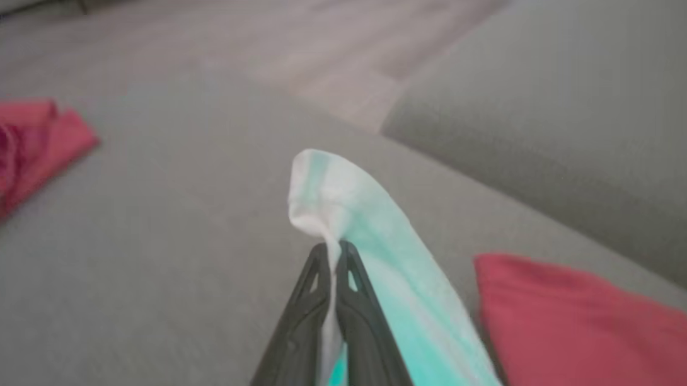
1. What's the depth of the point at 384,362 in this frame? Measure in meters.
0.058 meters
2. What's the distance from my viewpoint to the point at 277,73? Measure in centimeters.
114.6 centimeters
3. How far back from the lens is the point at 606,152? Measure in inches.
13.2 inches
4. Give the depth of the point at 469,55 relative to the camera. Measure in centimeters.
47.2 centimeters
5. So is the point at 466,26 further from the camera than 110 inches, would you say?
nope
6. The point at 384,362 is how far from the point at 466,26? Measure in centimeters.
176.1 centimeters
